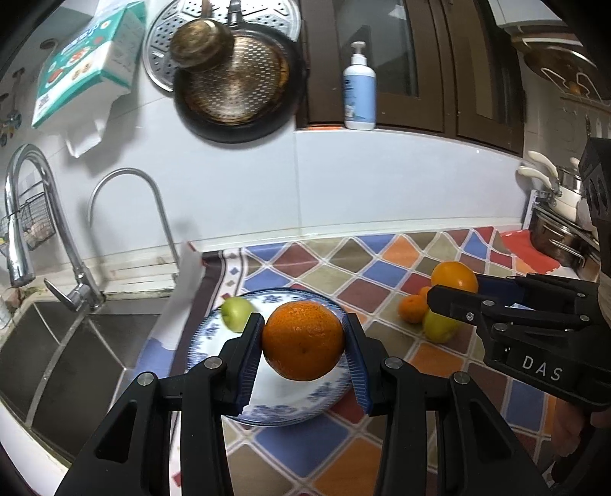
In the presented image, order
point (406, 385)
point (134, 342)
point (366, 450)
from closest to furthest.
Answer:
point (406, 385)
point (366, 450)
point (134, 342)

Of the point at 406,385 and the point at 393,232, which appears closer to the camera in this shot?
the point at 406,385

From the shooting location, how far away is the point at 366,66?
31.7cm

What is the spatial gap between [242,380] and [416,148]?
488 millimetres

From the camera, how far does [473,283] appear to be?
0.133 m

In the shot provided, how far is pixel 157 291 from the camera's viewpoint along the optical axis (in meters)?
0.414

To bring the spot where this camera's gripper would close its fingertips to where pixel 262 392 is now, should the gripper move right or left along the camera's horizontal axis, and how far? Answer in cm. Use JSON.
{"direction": "left", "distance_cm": 4.4}

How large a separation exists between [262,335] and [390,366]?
0.058m

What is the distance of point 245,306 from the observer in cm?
29.8

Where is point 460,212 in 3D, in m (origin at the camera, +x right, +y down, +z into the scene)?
(0.392, -0.116, 0.481)

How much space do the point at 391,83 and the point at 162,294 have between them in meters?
0.669

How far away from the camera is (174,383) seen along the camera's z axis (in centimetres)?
6.8

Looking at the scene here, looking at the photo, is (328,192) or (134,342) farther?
(328,192)

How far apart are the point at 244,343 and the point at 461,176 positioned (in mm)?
571

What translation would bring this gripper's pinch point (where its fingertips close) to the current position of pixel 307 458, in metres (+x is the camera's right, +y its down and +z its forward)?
(0.004, 0.151, 0.030)

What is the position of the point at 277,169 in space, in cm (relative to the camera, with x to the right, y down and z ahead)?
(-4.5, -16.0, 39.7)

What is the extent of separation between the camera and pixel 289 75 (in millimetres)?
279

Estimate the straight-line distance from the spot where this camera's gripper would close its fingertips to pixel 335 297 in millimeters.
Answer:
242

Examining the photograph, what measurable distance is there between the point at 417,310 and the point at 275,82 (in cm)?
38.9

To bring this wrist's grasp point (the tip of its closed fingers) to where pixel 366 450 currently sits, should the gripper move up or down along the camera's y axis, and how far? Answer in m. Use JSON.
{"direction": "down", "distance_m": 0.147}

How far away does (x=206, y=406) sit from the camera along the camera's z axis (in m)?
0.054

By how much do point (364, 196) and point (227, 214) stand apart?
10.51 inches

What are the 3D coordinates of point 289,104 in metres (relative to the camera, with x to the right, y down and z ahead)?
(-0.021, -0.251, 0.321)

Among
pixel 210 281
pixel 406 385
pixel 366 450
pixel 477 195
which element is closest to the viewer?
pixel 406 385

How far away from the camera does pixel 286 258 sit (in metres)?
0.450

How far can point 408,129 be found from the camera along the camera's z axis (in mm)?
434
